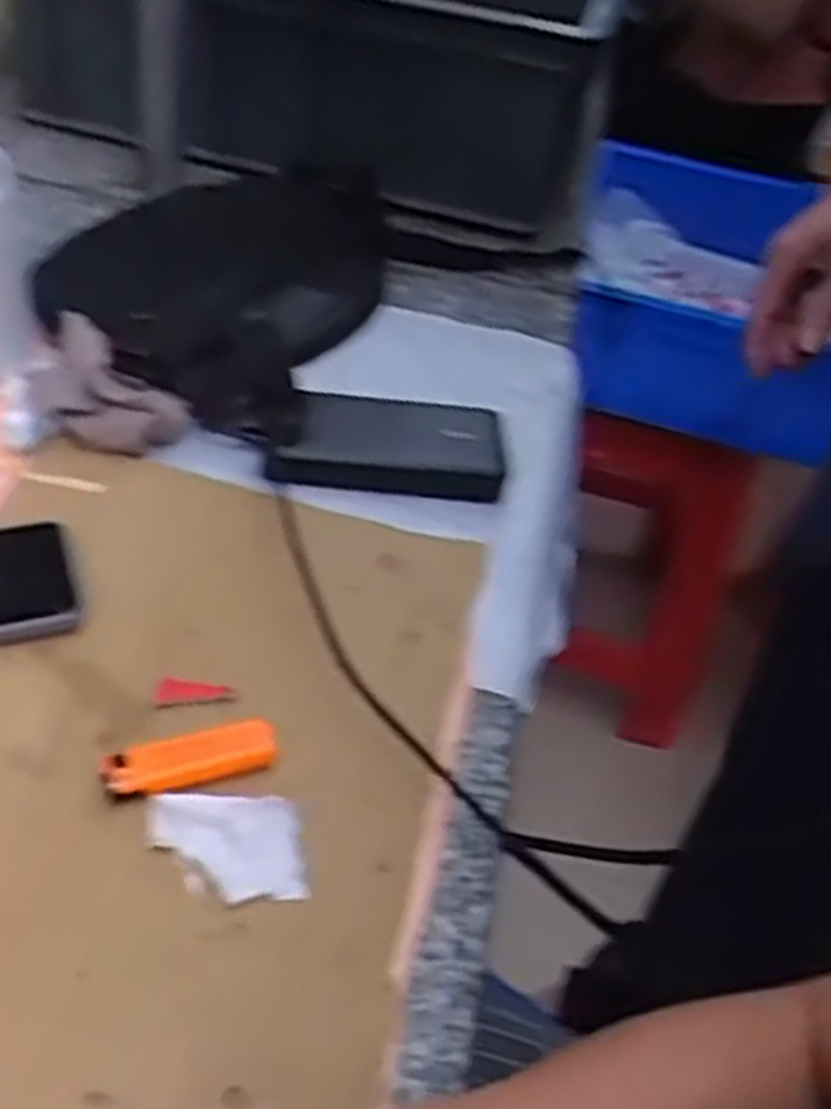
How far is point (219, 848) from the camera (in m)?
0.465
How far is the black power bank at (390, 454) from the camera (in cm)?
67.5
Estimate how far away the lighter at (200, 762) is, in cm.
49.4
